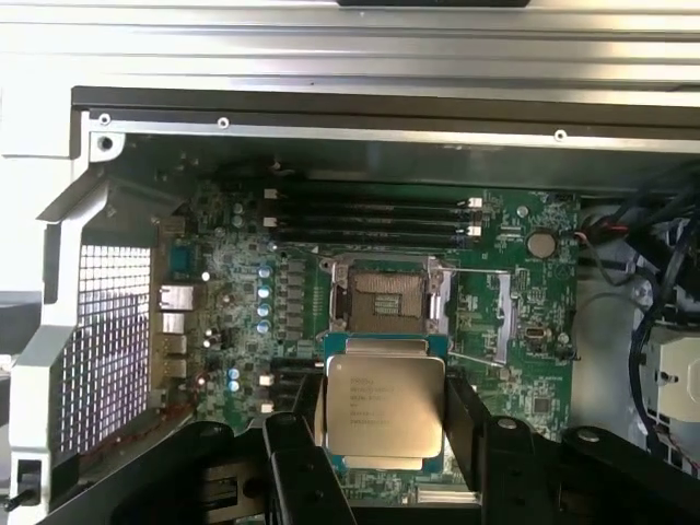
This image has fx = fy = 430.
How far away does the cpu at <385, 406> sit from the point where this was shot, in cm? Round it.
~14 centimeters
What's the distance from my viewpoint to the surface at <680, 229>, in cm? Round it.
~30 centimeters
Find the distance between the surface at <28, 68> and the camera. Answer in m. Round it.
~0.36 meters
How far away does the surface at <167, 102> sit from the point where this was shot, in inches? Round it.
~7 inches
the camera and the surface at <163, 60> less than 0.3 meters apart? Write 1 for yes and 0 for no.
0
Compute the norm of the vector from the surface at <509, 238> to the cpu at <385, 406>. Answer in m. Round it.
~0.23 meters
